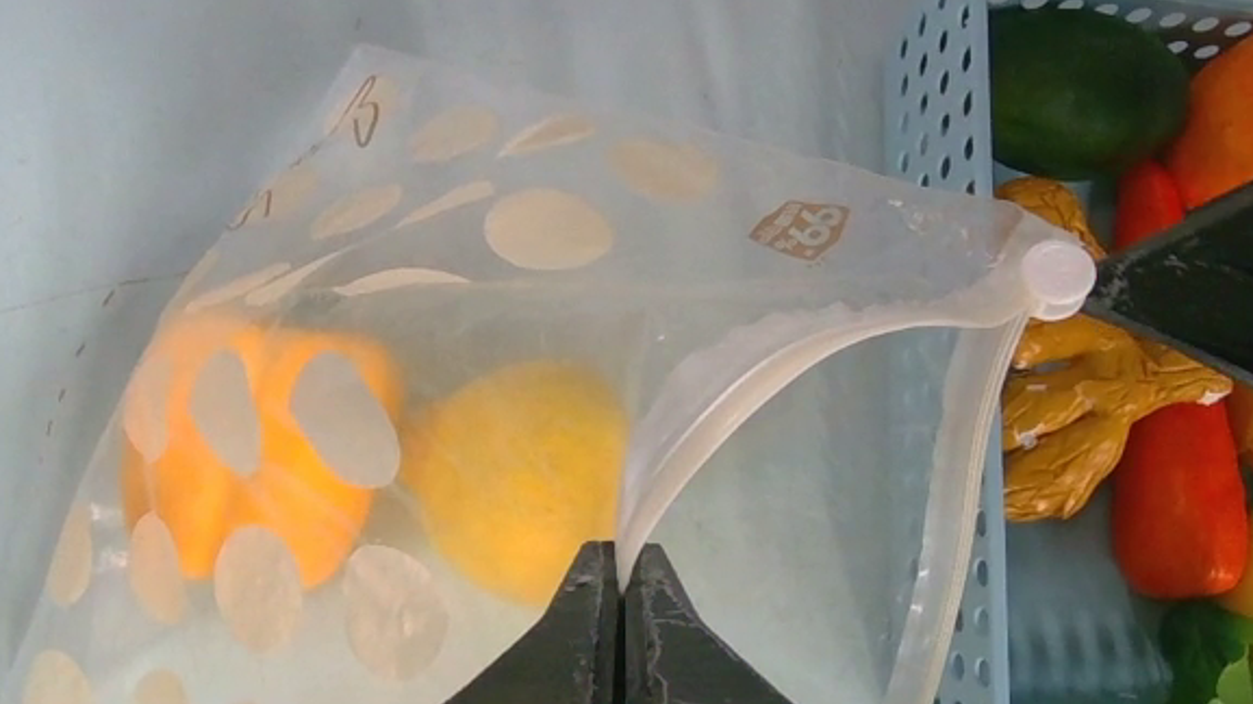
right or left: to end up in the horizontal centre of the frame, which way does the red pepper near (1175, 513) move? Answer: left
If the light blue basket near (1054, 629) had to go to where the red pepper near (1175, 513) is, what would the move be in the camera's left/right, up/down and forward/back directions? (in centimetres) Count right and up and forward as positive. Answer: [3.3, 4.6, -2.4]
